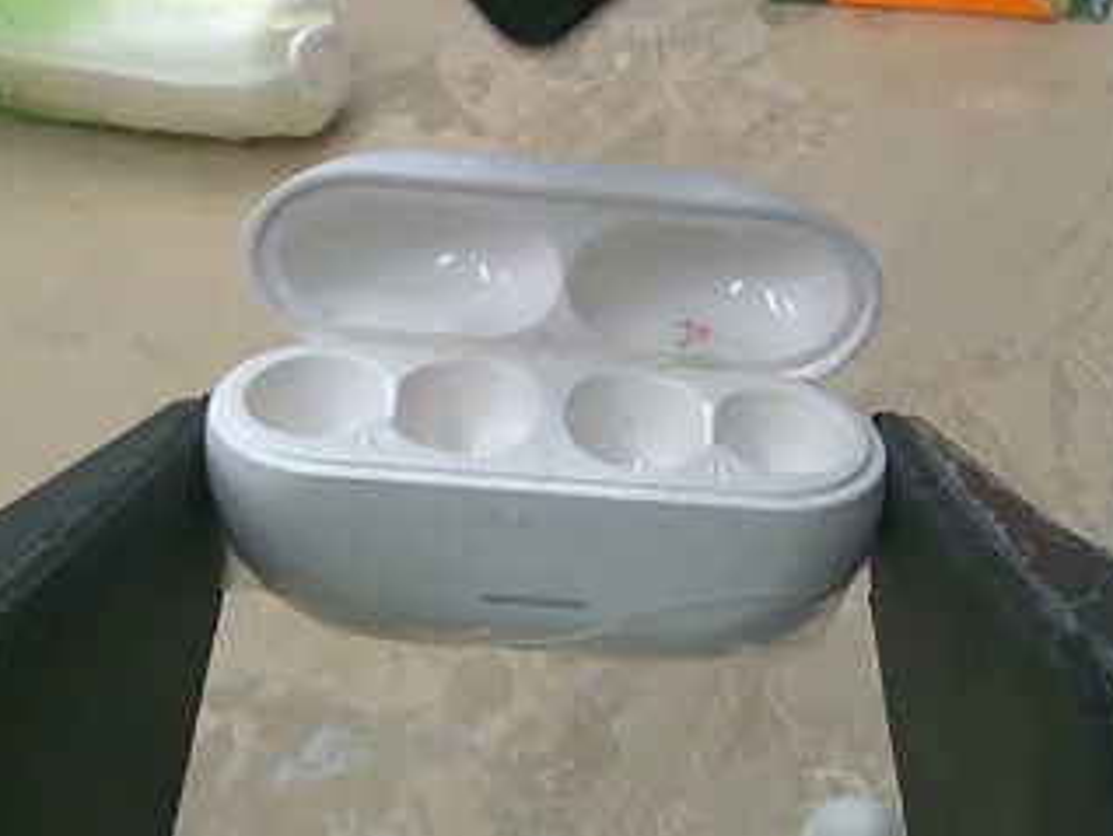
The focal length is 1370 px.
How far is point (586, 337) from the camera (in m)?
0.143
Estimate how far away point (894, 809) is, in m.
0.296
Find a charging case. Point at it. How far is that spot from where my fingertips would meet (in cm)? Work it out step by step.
Where the fingertips would meet: pixel (548, 457), depth ~ 14.8 cm
Charging case: pixel (544, 428), depth ~ 13.0 cm
Forward = object depth - fingertip depth = 13.0 - 14.8 = -1.8 cm
Right of the fingertips ~ 0.1 cm
Down from the fingertips ~ -0.6 cm
Total distance = sqrt(forward**2 + right**2 + down**2) = sqrt((-1.8)**2 + 0.1**2 + (-0.6)**2) = 1.9 cm
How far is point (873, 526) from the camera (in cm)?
13.3
